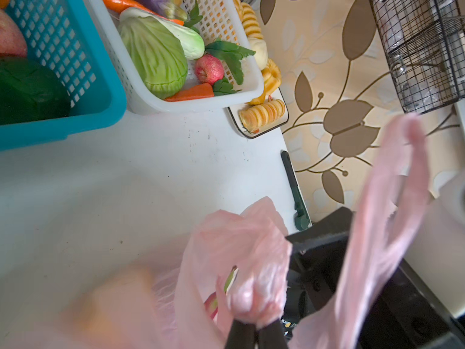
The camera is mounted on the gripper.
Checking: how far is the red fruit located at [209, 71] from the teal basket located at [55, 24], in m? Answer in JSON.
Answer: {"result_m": 0.217}
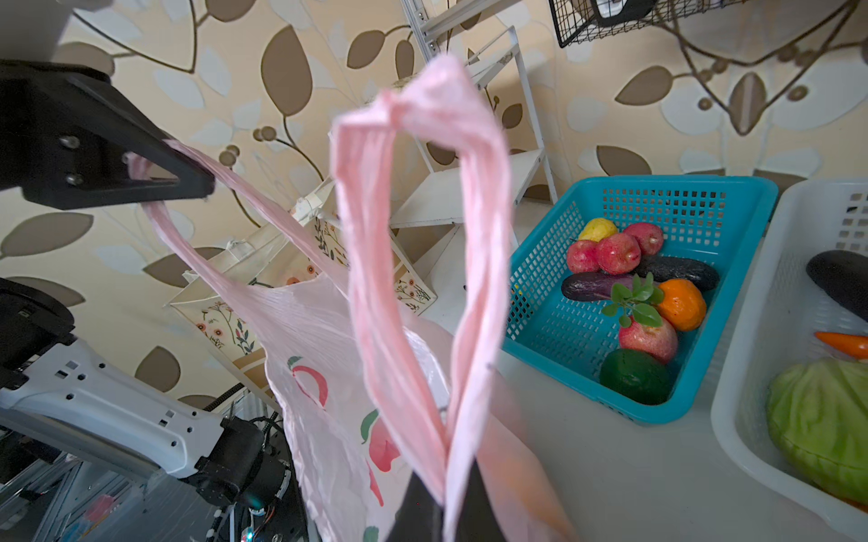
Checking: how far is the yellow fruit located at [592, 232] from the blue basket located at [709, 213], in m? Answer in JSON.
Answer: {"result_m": 0.153}
